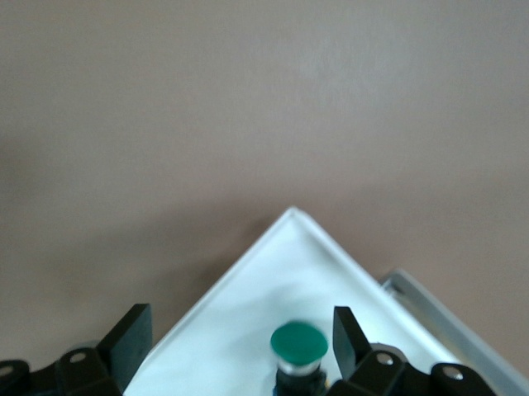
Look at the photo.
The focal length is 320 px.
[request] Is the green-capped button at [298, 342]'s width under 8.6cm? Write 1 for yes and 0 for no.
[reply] 1
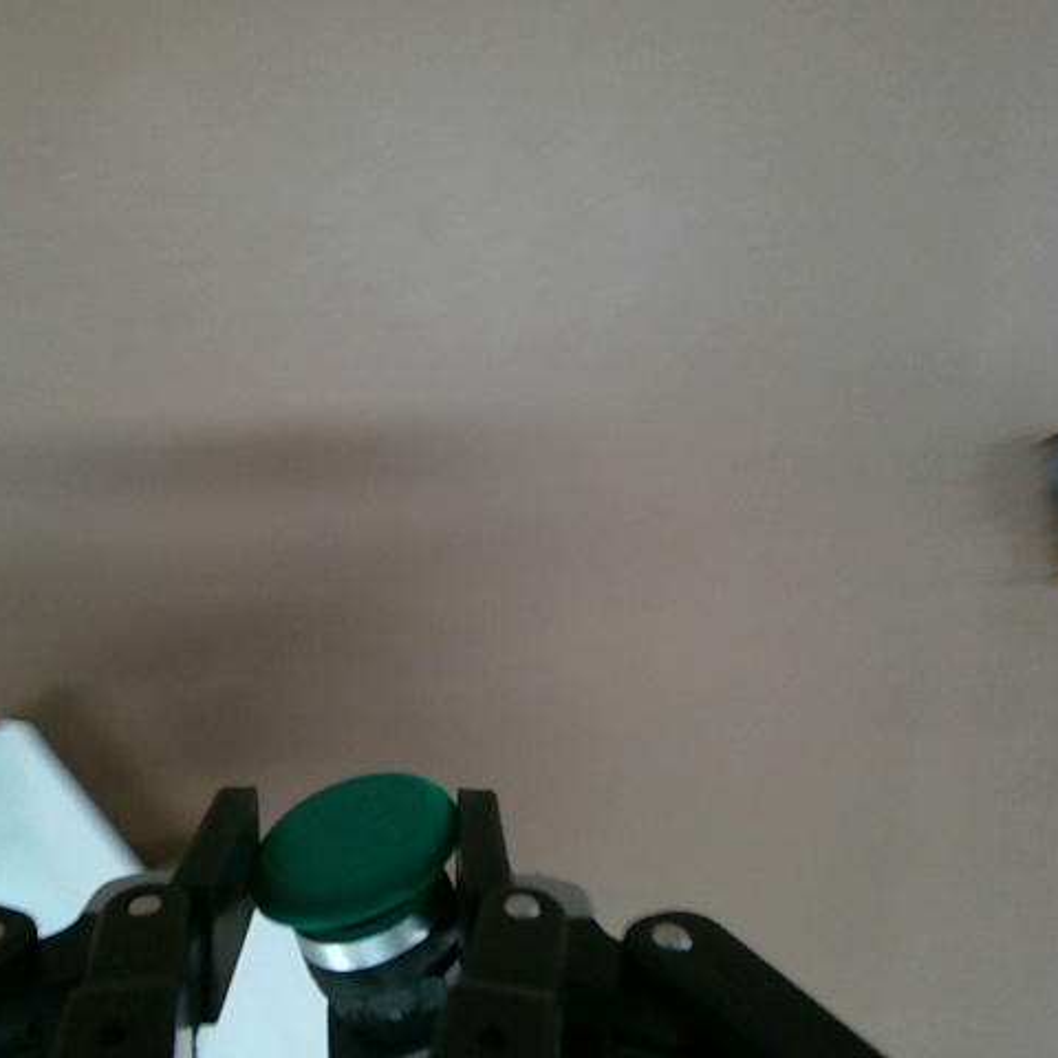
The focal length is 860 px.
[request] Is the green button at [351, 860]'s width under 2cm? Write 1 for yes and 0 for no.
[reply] 0
